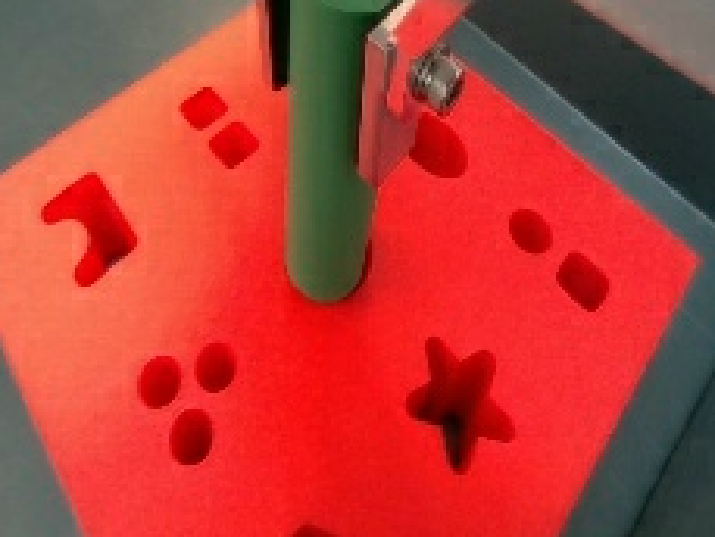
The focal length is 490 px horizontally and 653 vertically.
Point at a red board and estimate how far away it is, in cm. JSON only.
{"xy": [210, 429], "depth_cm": 17.1}
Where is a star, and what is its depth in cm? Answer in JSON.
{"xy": [457, 398], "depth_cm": 20.2}
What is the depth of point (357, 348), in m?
0.182
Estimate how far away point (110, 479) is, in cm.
15.8
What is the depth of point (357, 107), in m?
0.132
